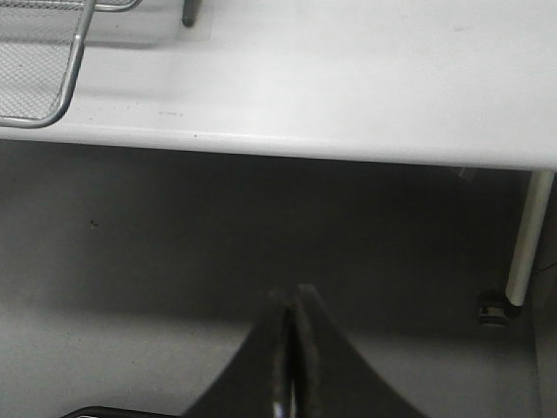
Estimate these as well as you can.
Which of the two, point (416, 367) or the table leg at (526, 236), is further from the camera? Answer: Point (416, 367).
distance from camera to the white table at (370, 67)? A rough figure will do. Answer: 16 inches.
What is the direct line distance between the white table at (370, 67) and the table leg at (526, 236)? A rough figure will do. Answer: 23 inches.
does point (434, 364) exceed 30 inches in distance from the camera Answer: Yes.
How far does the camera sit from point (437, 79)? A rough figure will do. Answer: 16 inches.
